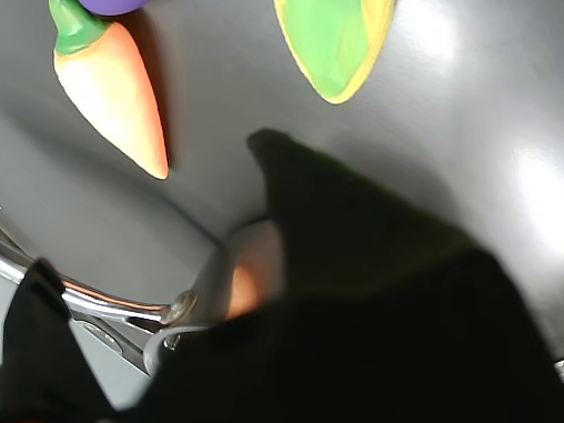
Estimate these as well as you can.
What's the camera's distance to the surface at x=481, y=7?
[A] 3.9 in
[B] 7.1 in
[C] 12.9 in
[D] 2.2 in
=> [B]
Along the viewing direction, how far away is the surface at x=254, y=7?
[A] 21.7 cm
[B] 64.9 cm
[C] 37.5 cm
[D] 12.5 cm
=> [A]
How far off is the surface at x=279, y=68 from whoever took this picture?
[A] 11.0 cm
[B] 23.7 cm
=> [B]
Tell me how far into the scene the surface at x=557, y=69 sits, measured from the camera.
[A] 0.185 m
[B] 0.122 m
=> [A]
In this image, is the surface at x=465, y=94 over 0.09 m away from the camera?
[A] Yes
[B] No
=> [A]
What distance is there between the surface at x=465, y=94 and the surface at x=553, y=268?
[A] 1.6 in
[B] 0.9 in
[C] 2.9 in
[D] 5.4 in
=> [D]
